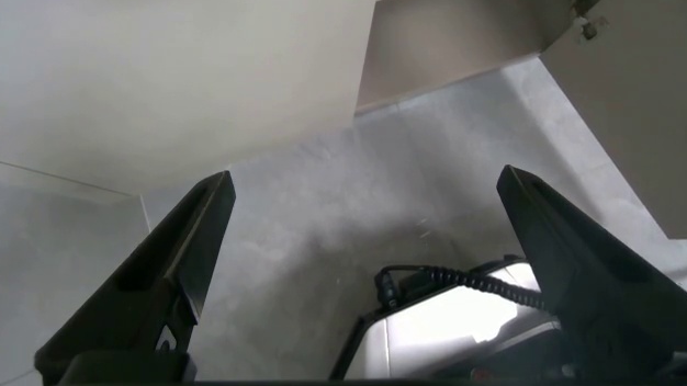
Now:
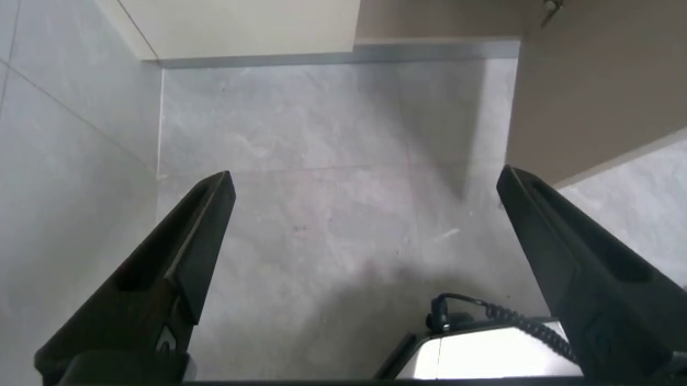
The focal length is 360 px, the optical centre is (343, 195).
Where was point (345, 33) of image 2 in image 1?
[346, 109]
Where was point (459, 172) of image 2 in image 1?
[498, 218]
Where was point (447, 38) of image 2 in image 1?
[459, 77]
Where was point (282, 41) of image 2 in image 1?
[271, 141]
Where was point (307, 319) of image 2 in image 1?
out of view
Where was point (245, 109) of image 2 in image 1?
[244, 209]
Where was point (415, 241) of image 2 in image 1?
hidden
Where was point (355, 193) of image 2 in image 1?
hidden
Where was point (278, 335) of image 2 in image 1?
out of view
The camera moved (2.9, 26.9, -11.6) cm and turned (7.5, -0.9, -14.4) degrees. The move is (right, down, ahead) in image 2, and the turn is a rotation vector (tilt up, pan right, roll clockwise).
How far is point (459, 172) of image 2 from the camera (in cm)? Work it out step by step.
Match in image 1: (498, 218)
Lens distortion: small
With the camera's turn undone = (498, 218) rotated by (-7.5, 0.9, 14.4) degrees = (492, 306)
Shift in y = 306 − 172 = 134 px
Pixels from centre = 306 − 195 = 111 px
Depth = (focal length × move down − pixels from centre × move ahead) / shift = (360 × 26.9 − 111 × (-11.6)) / 134 = (9684 − (-1287.6)) / 134 = 10971.6 / 134 = 81.9 cm
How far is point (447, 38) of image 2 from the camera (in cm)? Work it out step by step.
Match in image 1: (459, 77)
Lens distortion: small
With the camera's turn undone = (459, 77) rotated by (-7.5, 0.9, 14.4) degrees = (481, 158)
Shift in y = 158 − 38 = 120 px
Pixels from centre = 158 − 195 = -37 px
Depth = (focal length × move down − pixels from centre × move ahead) / shift = (360 × 26.9 − (-37) × (-11.6)) / 120 = (9684 − 429.2) / 120 = 9254.8 / 120 = 77.1 cm
